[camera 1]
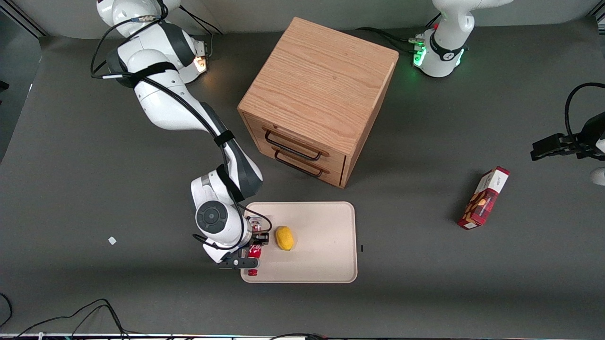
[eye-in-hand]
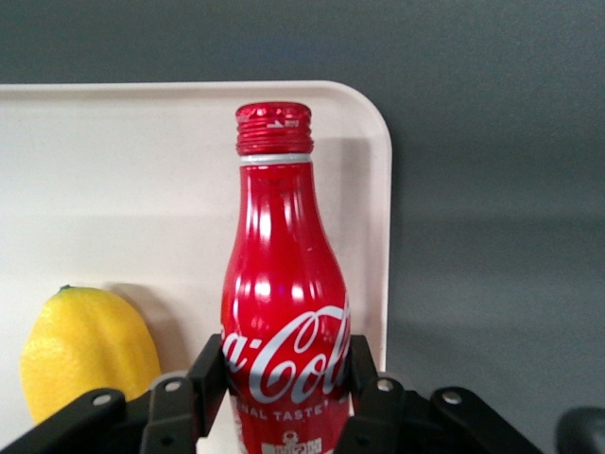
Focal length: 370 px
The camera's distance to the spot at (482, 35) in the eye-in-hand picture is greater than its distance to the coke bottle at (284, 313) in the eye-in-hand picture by 6.1 cm.
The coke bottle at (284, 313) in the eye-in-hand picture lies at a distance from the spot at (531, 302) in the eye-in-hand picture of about 14.7 cm.
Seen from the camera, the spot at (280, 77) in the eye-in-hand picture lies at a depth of 18.8 cm.
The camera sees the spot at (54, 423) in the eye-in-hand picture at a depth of 9.1 cm.
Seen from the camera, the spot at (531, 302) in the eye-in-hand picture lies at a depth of 19.3 cm.
